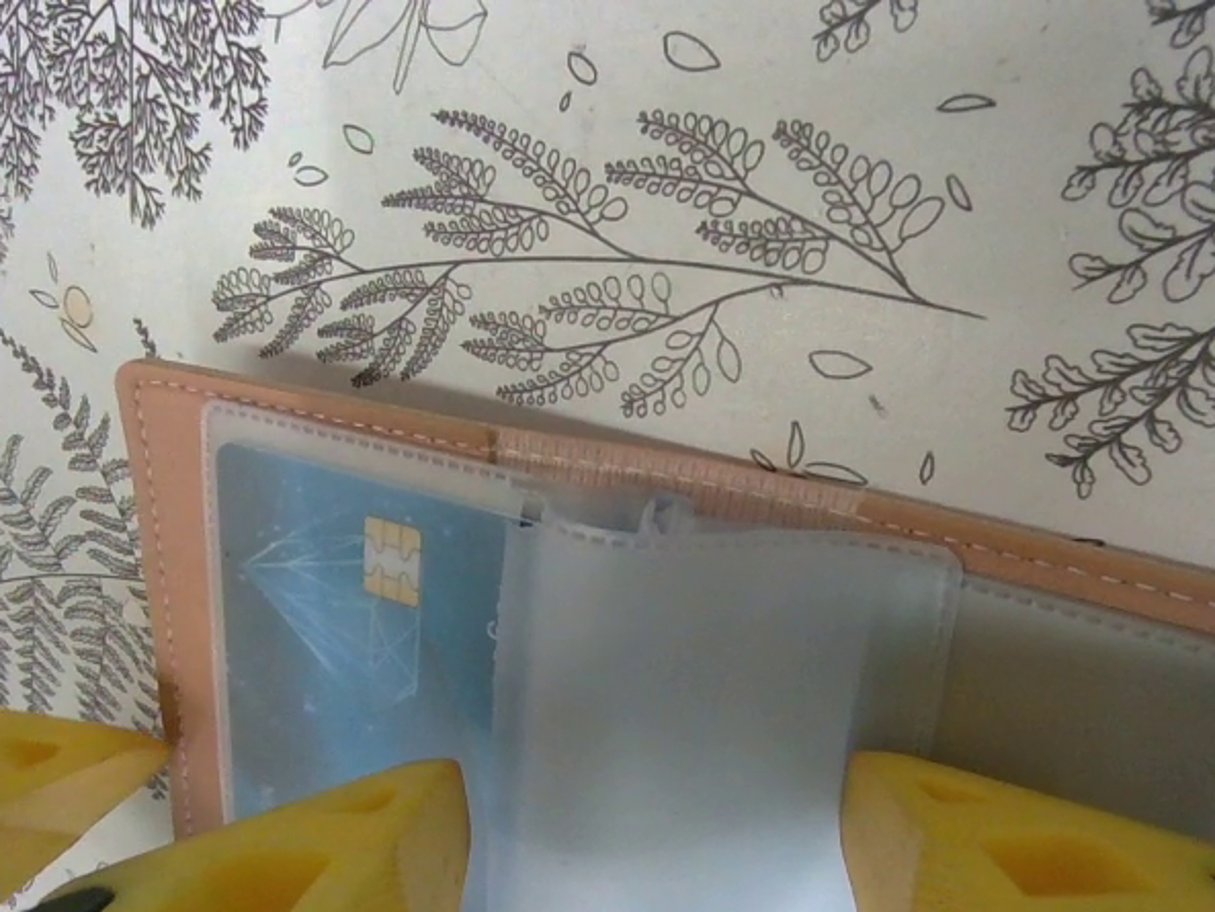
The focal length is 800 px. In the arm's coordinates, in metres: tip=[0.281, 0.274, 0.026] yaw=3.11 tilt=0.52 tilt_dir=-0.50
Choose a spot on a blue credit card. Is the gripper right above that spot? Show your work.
Blue credit card: pixel (359, 583)
Where the gripper would land: (666, 788)
Offset right in the image ≈ -0.043 m
Offset up in the image ≈ 0.022 m
Image right, in the arm's axes = (cos(yaw), sin(yaw)) = (cos(3.11), sin(3.11)) = (-1.000, 0.032)
Image up, in the arm's axes = (-sin(yaw), cos(yaw)) = (-0.032, -1.000)
Move = offset right · image right + offset up · image up = -0.043 · (-1.000, 0.032) + 0.022 · (-0.032, -1.000) = (0.042, -0.023) m
Target = tip + move = (0.281, 0.274) + (0.042, -0.023) = (0.323, 0.251) m
Distance to move = √(0.042² + (-0.023)²) = 0.048 m
Lined up (within 0.02 m)? 0.048 ≥ 0.02, so no
